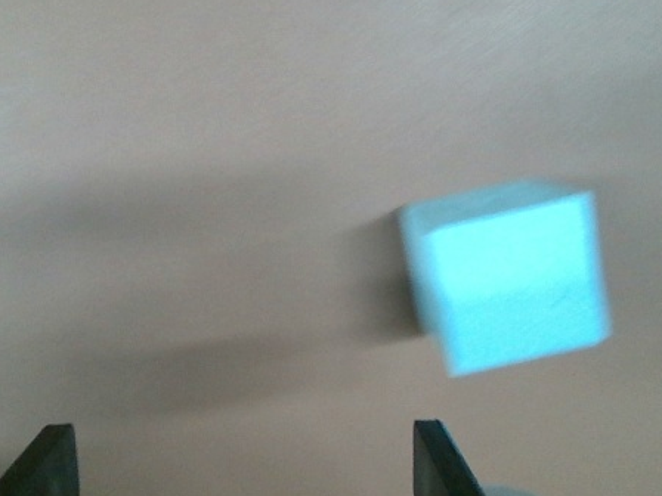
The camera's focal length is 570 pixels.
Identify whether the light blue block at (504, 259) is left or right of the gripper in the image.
I'm going with right.
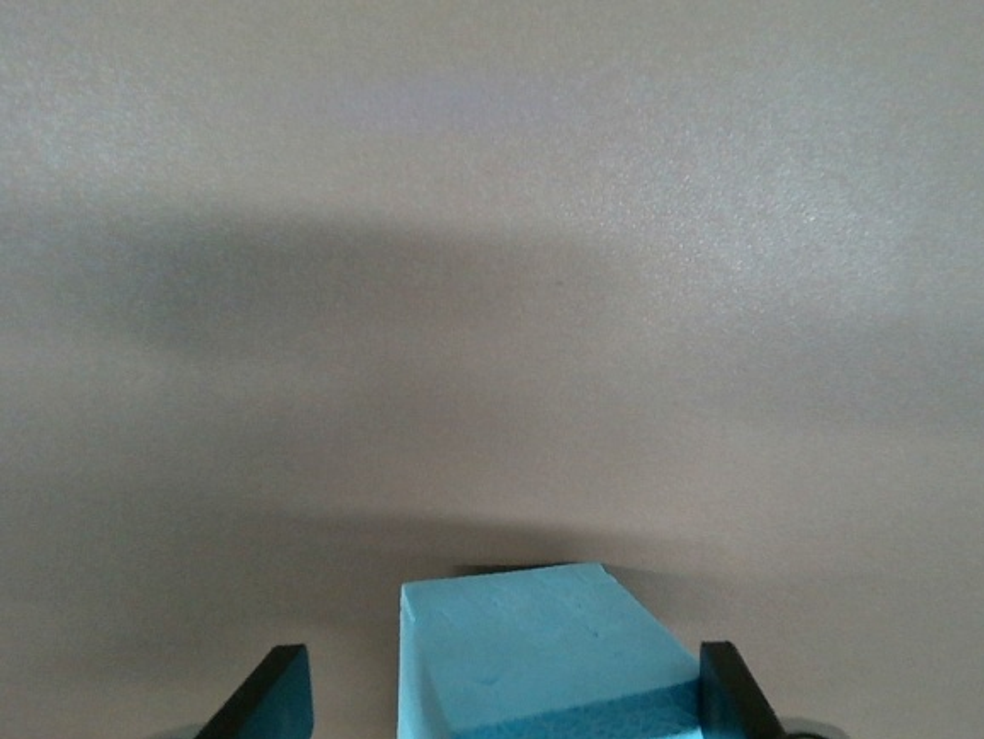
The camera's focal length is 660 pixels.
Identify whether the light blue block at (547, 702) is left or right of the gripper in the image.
I'm going with right.
